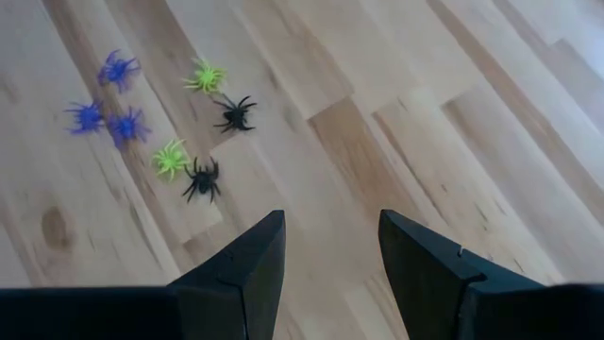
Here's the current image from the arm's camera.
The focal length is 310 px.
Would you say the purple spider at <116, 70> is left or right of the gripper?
left
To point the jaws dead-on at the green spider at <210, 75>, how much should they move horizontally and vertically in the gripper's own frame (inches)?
left: 3.4 inches and up: 1.6 inches
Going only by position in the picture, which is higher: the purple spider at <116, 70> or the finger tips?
the purple spider at <116, 70>
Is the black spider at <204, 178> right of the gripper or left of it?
left
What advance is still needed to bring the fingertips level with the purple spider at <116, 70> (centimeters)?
around 15.8 centimeters
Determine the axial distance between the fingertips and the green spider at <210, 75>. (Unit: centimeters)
around 15.2 centimeters
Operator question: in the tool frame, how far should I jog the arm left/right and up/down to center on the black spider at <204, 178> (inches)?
left: 3.5 inches and down: 1.1 inches
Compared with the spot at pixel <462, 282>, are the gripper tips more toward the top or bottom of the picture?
top
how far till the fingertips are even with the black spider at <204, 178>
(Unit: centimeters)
around 11.2 centimeters
